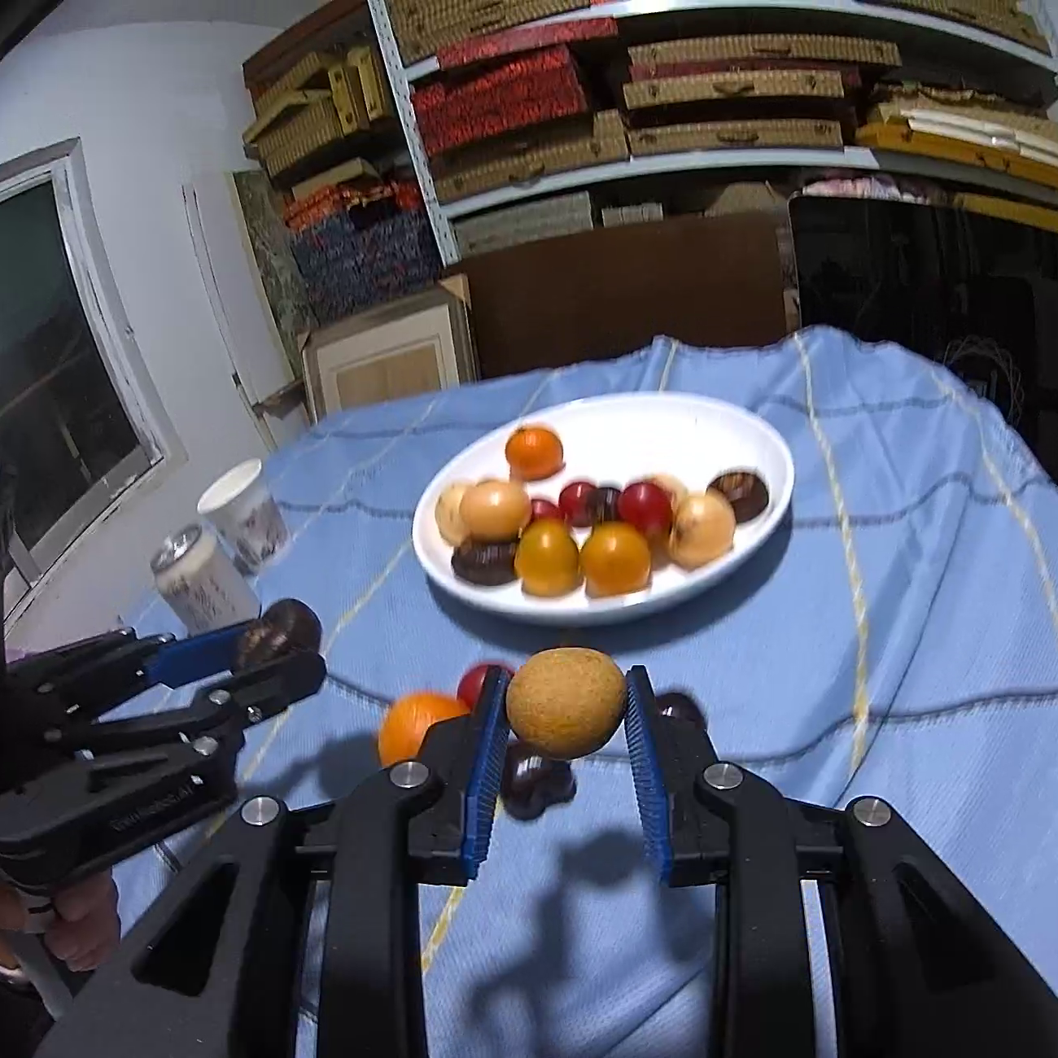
(1) If this scene were split into depth-ordered layers for compositing, would the layer for the orange fruit located at column 413, row 714 sit above the layer for the red tomato located at column 575, row 494?
Solution: yes
(2) If a cursor that belongs on the red tomato located at column 575, row 494 sat on the orange fruit located at column 413, row 714 instead, which way would it be off, left or right?
Solution: left
(3) Suppose wrapping paper unrolled sideways across the frame reached the orange fruit located at column 413, row 714 first and the red tomato located at column 575, row 494 second. Which edge, right or left, did it start at?
Solution: left
(4) When handing tools across in bottom-to-top image order, which of the red tomato located at column 575, row 494 or the tan round fruit located at column 566, row 696 passes over first?
Solution: the tan round fruit
